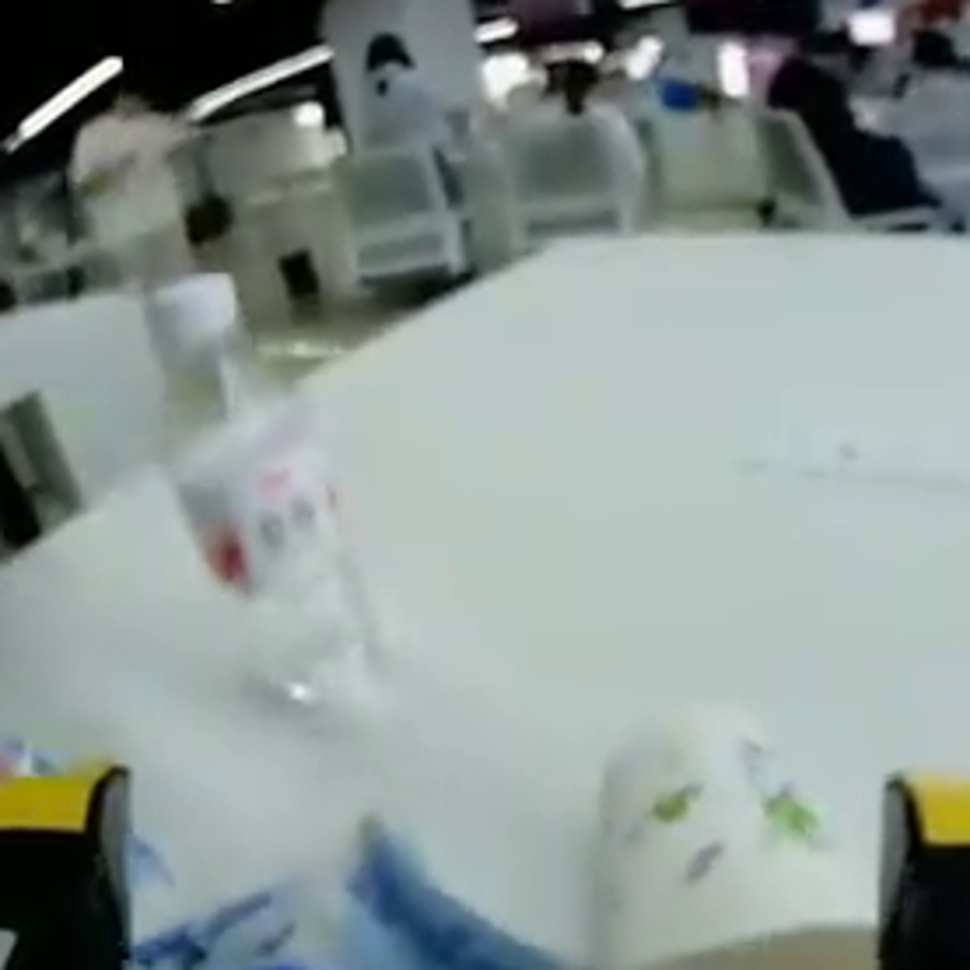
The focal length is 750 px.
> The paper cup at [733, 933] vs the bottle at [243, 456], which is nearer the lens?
the paper cup
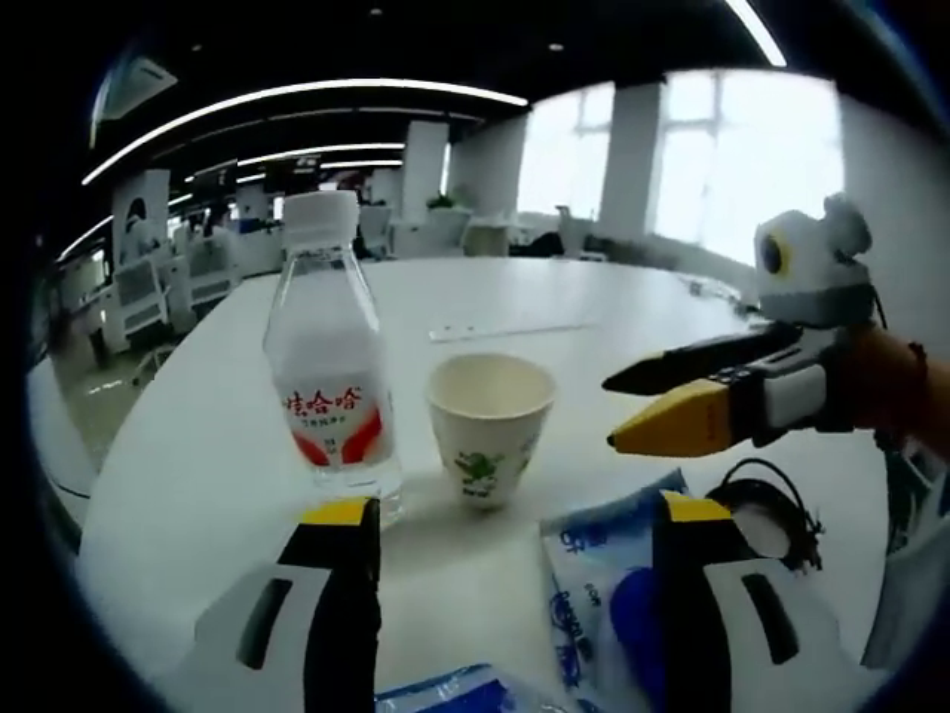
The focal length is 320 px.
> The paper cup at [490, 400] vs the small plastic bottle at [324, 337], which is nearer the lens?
the small plastic bottle
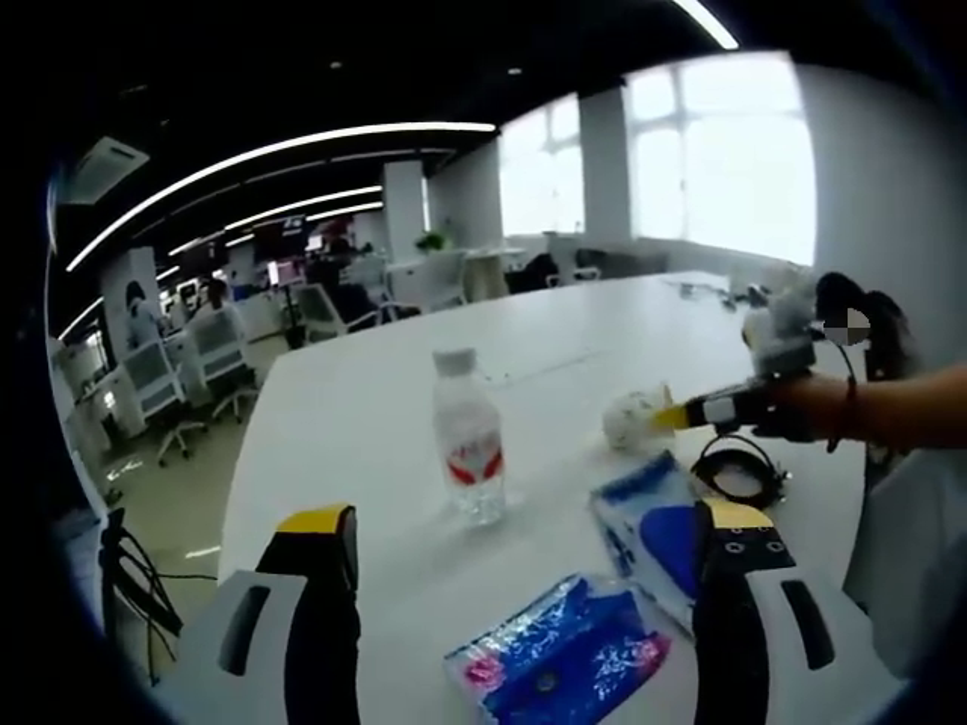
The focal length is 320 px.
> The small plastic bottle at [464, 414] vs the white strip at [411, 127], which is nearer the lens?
the small plastic bottle
